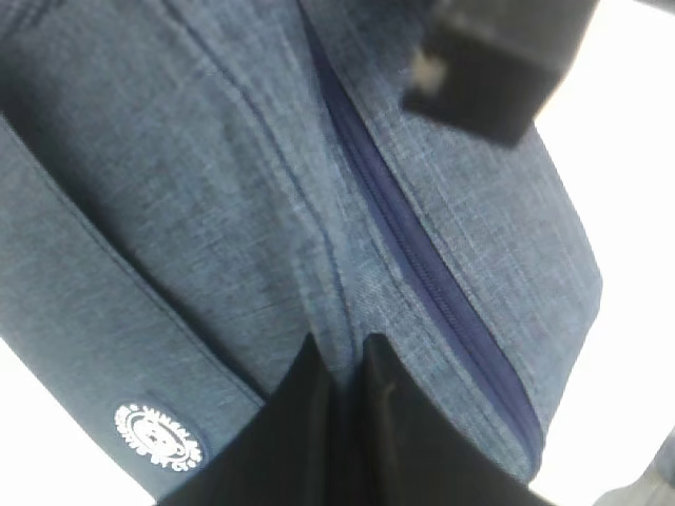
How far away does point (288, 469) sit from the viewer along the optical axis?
0.07 metres

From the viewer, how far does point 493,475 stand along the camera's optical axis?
0.222 ft

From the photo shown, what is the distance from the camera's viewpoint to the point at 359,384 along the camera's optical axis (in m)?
0.10

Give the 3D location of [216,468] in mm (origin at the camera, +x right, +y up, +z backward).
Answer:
(-16, -31, -69)

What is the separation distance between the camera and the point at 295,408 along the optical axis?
8.6 centimetres

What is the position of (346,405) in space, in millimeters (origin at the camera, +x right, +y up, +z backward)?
(2, -32, -99)

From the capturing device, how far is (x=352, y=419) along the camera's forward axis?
0.323 feet

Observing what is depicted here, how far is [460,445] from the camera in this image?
75mm

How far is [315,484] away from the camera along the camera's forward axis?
0.07 metres

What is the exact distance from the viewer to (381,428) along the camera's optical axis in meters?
0.08

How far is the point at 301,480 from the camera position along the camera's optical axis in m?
0.07
